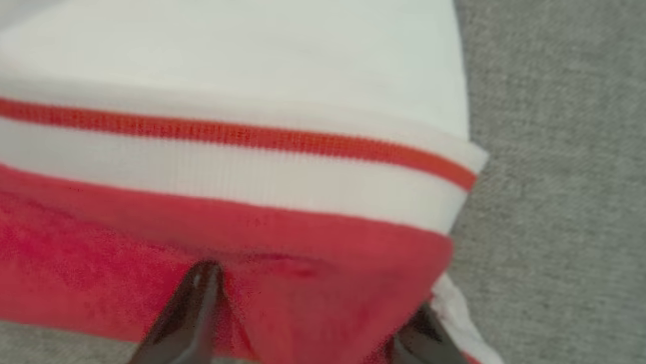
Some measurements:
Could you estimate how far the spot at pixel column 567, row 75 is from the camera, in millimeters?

112 millimeters.

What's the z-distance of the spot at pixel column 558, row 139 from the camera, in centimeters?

10.9 centimeters.

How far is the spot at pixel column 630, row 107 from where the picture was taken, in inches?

4.4 inches.

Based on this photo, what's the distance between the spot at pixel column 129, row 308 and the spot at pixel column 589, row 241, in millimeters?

96 millimeters.

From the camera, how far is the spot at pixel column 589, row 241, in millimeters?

105 millimeters.

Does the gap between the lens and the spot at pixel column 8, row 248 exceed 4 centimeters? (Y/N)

Y.

